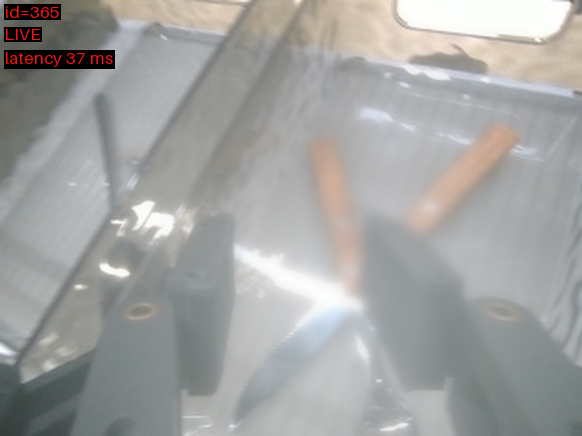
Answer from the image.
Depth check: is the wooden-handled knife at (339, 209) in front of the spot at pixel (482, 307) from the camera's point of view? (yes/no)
no
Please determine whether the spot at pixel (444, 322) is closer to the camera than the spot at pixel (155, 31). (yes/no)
yes
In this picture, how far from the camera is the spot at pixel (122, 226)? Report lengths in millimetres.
170
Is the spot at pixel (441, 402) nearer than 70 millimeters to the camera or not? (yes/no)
no
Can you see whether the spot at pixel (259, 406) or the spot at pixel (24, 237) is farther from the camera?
spot at pixel (24, 237)
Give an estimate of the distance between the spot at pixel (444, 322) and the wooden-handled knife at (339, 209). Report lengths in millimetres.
137
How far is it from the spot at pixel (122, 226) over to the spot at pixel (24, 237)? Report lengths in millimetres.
141
